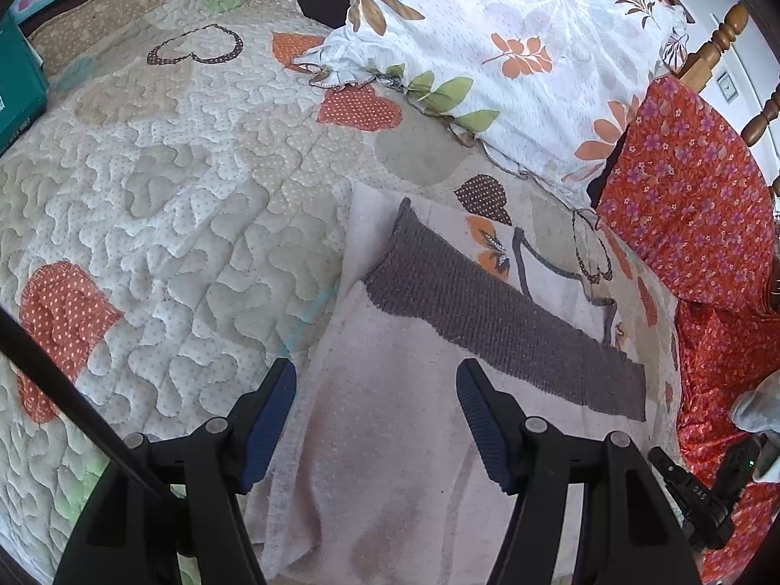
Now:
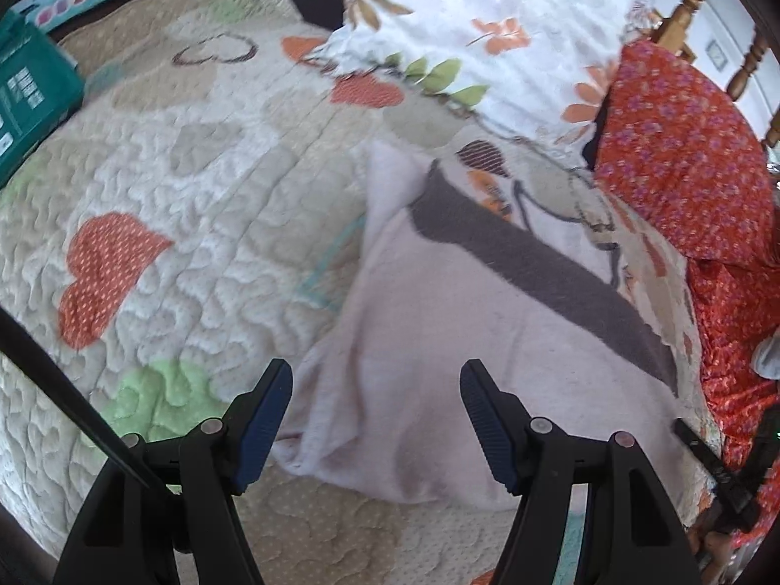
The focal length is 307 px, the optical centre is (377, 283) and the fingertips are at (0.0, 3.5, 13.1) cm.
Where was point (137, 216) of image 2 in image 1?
[86, 270]
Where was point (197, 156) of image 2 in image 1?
[154, 192]
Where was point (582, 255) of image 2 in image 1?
[577, 317]
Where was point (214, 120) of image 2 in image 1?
[179, 141]
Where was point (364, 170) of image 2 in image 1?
[346, 217]
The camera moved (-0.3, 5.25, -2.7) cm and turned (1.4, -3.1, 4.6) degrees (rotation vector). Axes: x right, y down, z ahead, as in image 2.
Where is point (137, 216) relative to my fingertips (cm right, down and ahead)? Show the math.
In image 1: (86, 270)
Lens distortion: too large to triangulate
Depth ~ 15.2 cm
Right of the camera ~ -15.7 cm
Down from the camera ~ -4.3 cm
From the fingertips = (right, down, depth) - fingertips = (-15.7, -4.3, 15.2) - (0.0, 3.5, 13.1) = (-15.7, -7.8, 2.1) cm
Between the fingers? no
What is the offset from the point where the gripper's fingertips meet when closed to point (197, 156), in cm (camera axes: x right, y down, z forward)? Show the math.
In image 1: (154, 192)
Lens distortion: too large to triangulate
Depth ~ 18.9 cm
Right of the camera ~ -13.5 cm
Down from the camera ~ -9.5 cm
From the fingertips = (right, down, depth) - fingertips = (-13.5, -9.5, 18.9) - (0.0, 3.5, 13.1) = (-13.5, -13.0, 5.8) cm
Between the fingers? no
